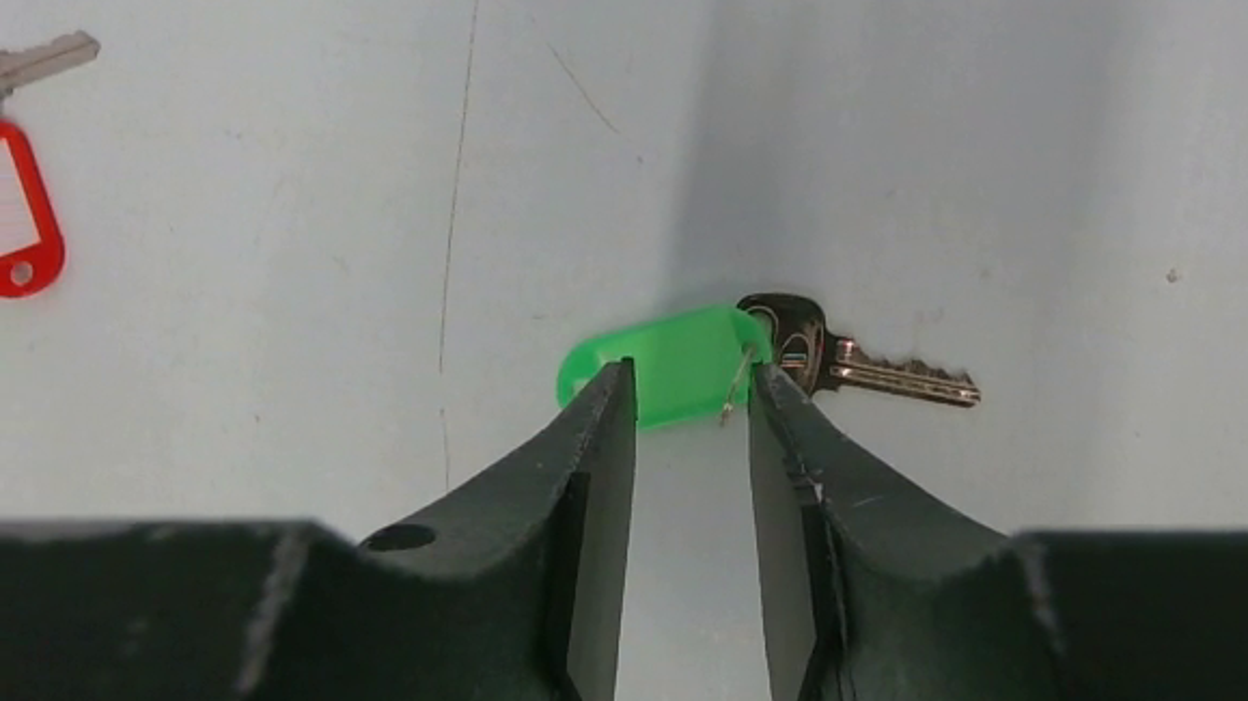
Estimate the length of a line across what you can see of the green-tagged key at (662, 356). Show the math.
Actual size ≈ 2.2 cm
Edge pixels: (657, 321), (672, 421)
Apparent size = √((672 − 657)² + (421 − 321)²) = 101 px
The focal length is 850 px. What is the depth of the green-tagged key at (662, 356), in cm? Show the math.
Depth = focal length × actual size / apparent size = 850 × 2.2 / 101 = 18.5 cm
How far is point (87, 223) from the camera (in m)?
0.215
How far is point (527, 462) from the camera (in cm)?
9.8
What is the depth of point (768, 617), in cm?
11.4
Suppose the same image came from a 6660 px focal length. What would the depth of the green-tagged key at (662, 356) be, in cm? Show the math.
Depth = focal length × actual size / apparent size = 6660 × 2.2 / 101 = 145.1 cm
